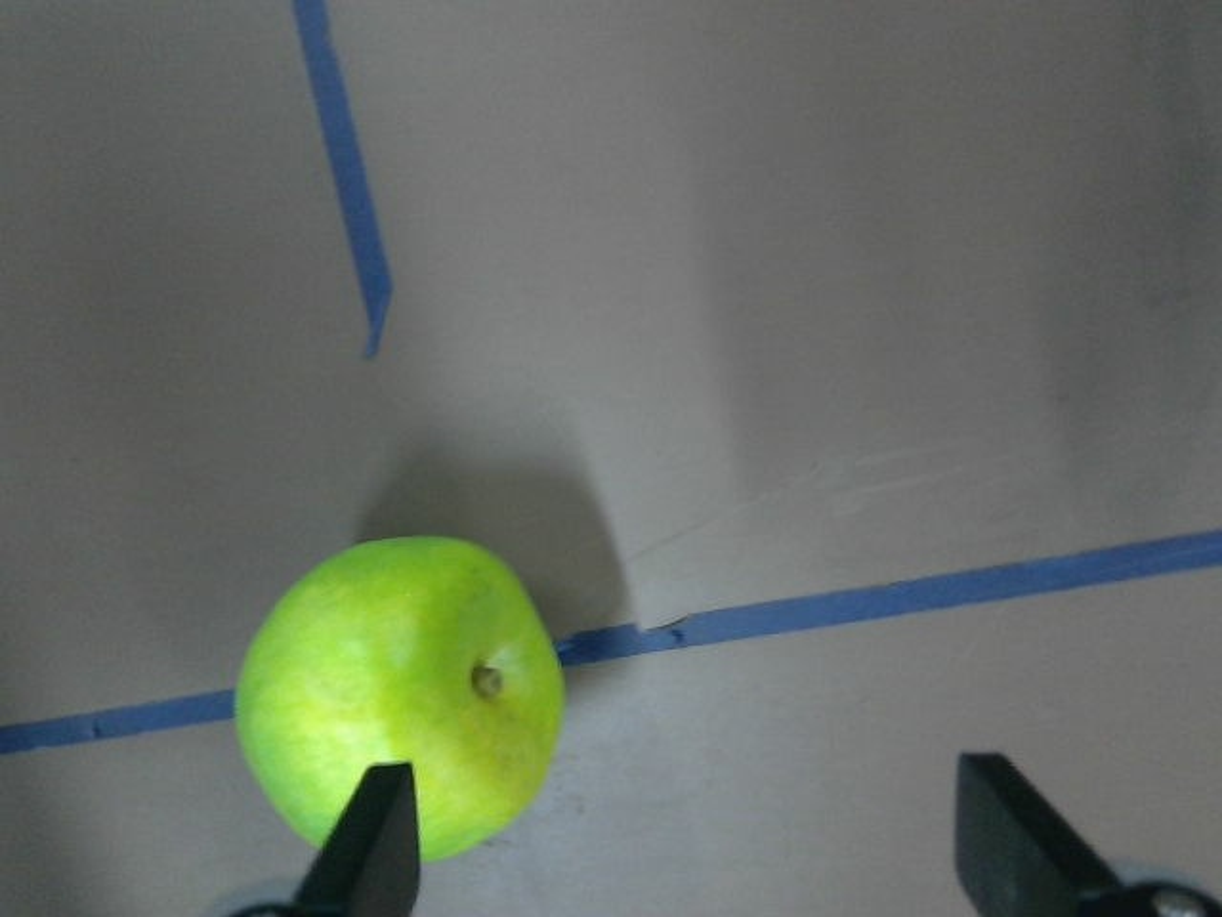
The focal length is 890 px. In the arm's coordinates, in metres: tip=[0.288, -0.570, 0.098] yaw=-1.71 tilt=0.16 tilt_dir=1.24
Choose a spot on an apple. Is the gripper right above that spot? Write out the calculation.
Apple: at (403, 694)
Spot straight below the gripper: (711, 624)
Error right in the image ≈ -0.071 m
Error up in the image ≈ -0.003 m
Image right, in the arm's axes = (cos(yaw), sin(yaw)) = (cos(-1.71), sin(-1.71)) = (-0.139, -0.990)
Image up, in the arm's axes = (-sin(yaw), cos(yaw)) = (0.990, -0.139)
Move = error right × image right + error up × image up = -0.071 × (-0.139, -0.990) + (-0.003) × (0.990, -0.139) = (0.007, 0.071) m
Goal = tip + move = (0.288, -0.570) + (0.007, 0.071) = (0.295, -0.499) m
Distance to move = √(0.007² + 0.071²) = 0.071 m
Lined up (within 0.02 m)? 0.071 ≥ 0.02, so no
